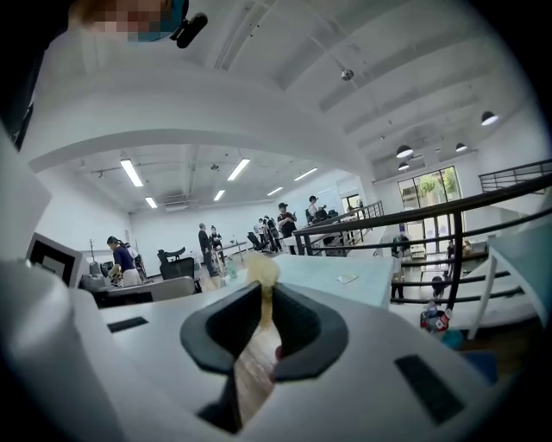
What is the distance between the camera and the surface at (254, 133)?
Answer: 1.3 meters.
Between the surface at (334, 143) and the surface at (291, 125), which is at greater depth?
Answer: The surface at (334, 143).
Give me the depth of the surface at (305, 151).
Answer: 1.9 meters.
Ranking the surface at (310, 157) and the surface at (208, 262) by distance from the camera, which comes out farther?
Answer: The surface at (208, 262).
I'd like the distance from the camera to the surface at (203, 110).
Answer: 1.0 meters.
